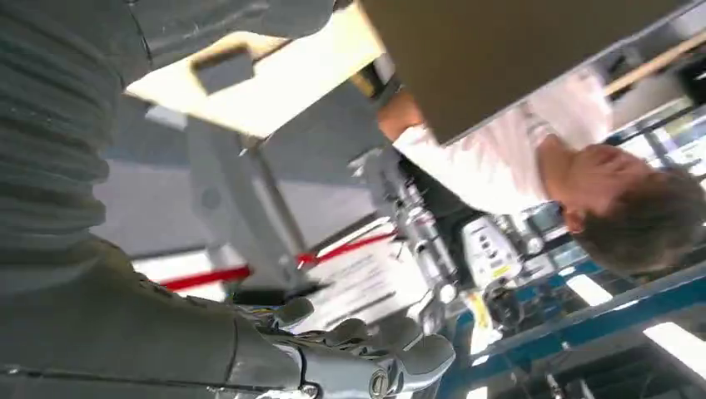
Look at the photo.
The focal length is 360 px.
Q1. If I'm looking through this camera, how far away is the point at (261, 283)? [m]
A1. 1.369 meters.

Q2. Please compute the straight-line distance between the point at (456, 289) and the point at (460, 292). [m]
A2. 0.038 meters.

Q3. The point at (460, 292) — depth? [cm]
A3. 204.1 centimeters.

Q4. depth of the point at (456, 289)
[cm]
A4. 202.4 centimeters.

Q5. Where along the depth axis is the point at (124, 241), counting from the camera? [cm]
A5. 270.4 centimeters.

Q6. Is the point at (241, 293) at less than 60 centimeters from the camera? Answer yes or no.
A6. No.

